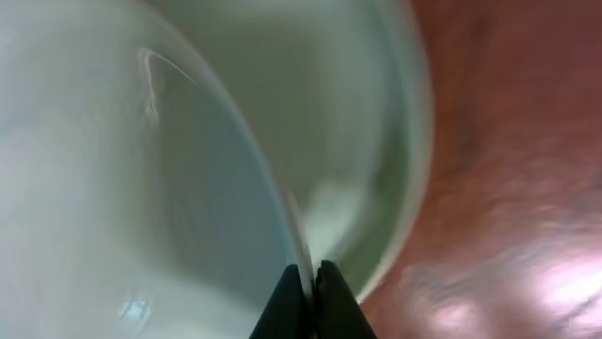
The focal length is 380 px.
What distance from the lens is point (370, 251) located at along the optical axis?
0.490 ft

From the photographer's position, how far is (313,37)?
14.1 cm

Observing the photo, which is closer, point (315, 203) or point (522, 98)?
point (522, 98)

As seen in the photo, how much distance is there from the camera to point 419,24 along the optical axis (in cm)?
13.0

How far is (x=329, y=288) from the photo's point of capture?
0.078 m

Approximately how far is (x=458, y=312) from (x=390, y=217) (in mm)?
43

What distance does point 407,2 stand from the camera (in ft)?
0.424

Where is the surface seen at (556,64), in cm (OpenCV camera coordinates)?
(8.2, -3.4, 12.0)

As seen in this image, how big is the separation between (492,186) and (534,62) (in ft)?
0.140

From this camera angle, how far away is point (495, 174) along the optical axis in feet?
0.429

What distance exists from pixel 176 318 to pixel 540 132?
0.138m

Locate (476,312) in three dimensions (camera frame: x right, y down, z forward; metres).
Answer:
(0.064, 0.052, 0.142)

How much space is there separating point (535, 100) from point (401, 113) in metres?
0.043

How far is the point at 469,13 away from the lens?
0.124 metres

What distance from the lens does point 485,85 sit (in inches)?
5.00

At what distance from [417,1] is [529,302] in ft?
0.369

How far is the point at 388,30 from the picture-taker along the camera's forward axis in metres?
0.133

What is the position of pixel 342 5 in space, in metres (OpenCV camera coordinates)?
(0.015, -0.059, 0.136)

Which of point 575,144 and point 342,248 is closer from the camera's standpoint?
point 575,144

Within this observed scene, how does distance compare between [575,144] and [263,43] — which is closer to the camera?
[575,144]

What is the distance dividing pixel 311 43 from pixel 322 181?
52 millimetres
